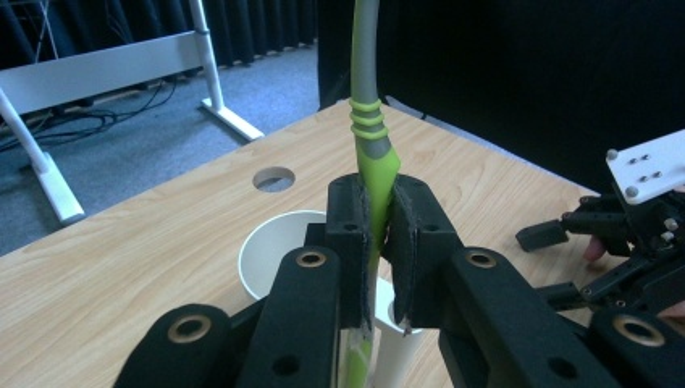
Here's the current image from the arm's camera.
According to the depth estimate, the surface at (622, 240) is 29.2 centimeters from the camera.
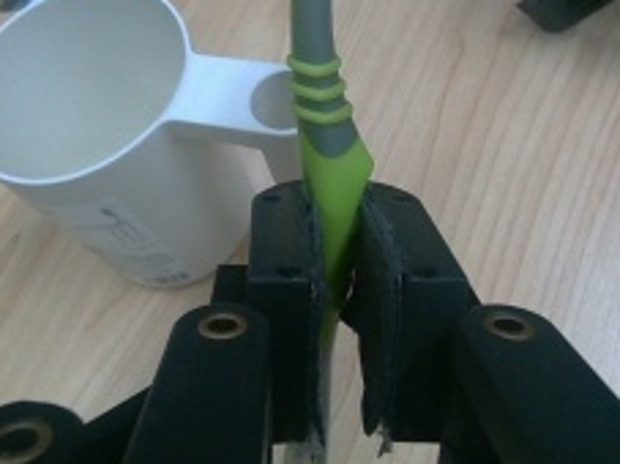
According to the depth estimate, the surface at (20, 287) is 25.5 centimeters from the camera.
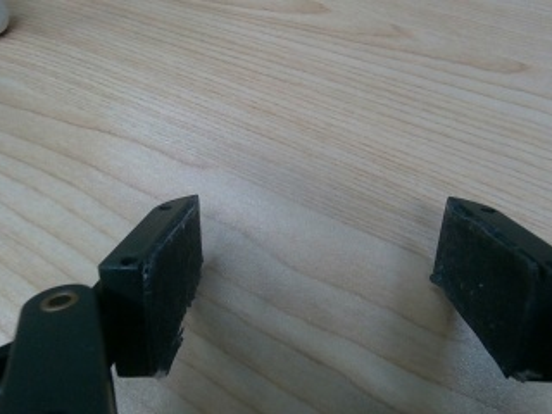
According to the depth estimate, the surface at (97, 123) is 13.3 centimeters from the camera.
